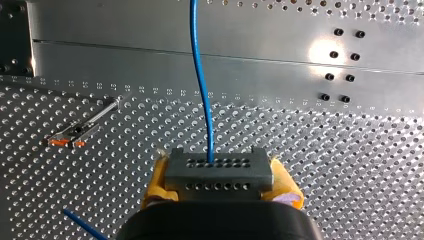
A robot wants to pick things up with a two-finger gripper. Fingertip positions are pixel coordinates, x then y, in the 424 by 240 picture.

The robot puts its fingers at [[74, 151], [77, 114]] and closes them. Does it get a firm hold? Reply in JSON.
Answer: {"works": true}

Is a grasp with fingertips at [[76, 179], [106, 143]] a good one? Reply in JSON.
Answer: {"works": false, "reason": "misses"}

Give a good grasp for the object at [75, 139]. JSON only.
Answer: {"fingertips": [[38, 130], [111, 137]]}

